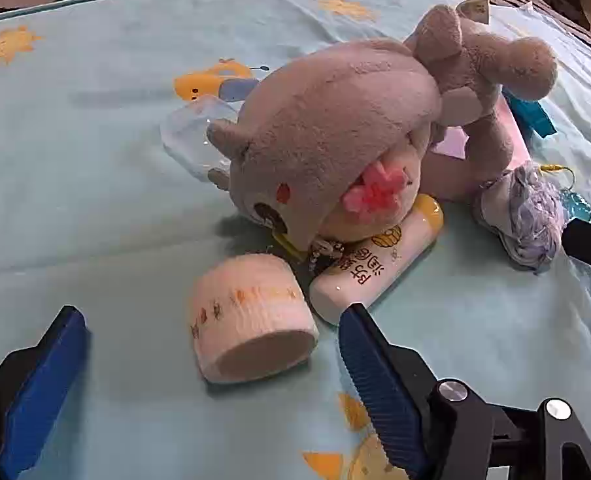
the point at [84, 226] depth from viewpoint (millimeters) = 136
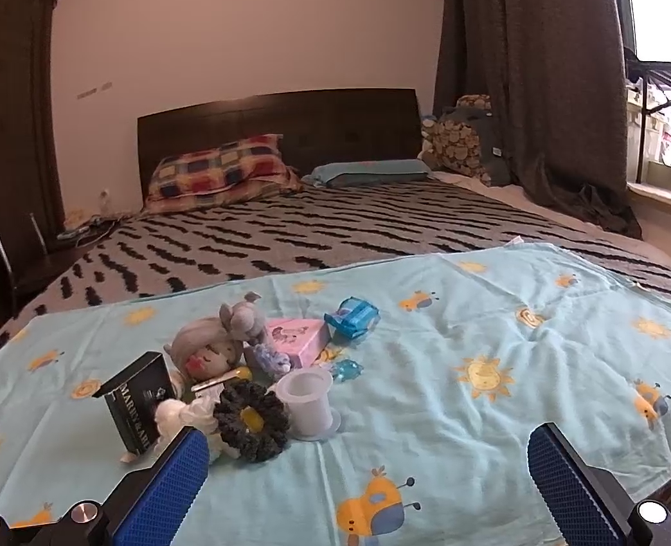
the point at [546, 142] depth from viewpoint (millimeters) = 1246
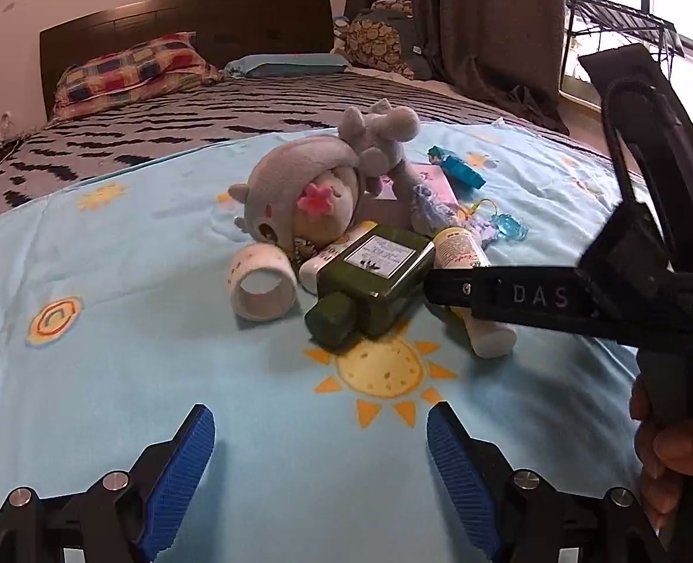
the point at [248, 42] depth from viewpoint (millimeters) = 1420
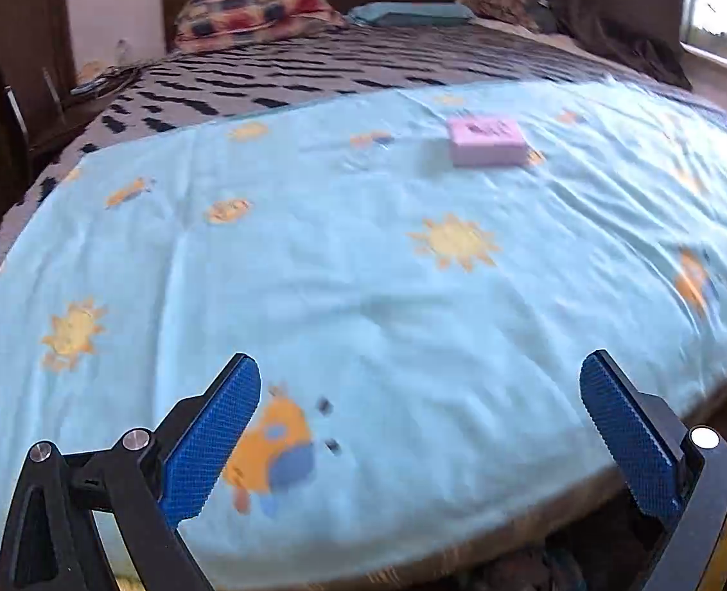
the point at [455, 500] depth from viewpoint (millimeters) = 158
